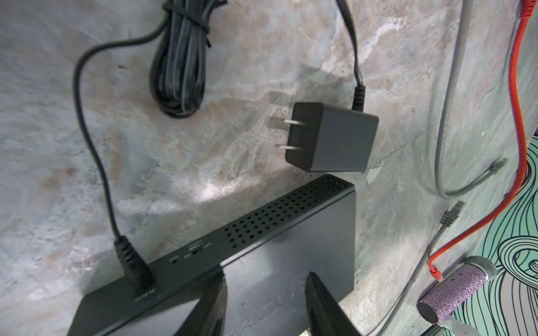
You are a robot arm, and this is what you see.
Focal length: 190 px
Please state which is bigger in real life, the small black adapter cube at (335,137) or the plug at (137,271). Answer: The small black adapter cube.
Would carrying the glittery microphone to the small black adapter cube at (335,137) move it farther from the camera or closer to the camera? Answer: Closer.
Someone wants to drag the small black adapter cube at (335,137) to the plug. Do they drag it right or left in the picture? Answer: Left.
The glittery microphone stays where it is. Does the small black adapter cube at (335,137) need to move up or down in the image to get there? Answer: Down.
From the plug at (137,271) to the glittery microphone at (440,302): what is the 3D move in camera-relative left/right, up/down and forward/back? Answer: Right by 386 millimetres / down by 188 millimetres / forward by 271 millimetres.
